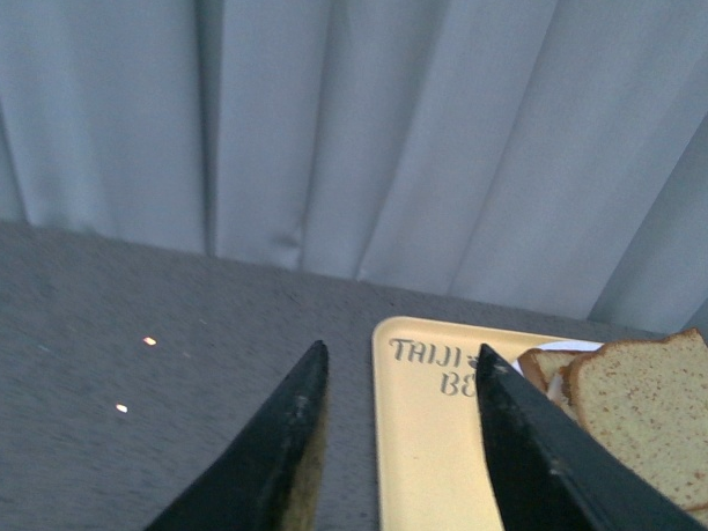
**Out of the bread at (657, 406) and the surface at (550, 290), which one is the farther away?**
My answer is the surface at (550, 290).

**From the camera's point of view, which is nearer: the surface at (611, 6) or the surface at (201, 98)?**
That's the surface at (611, 6).

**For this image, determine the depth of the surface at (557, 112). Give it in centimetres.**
Roughly 36.3 centimetres.

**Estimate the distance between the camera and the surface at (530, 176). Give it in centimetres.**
Its depth is about 39.6 centimetres.

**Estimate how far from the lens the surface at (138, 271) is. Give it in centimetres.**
It's 41.3 centimetres away.

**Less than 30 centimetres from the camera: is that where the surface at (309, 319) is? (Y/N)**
N.

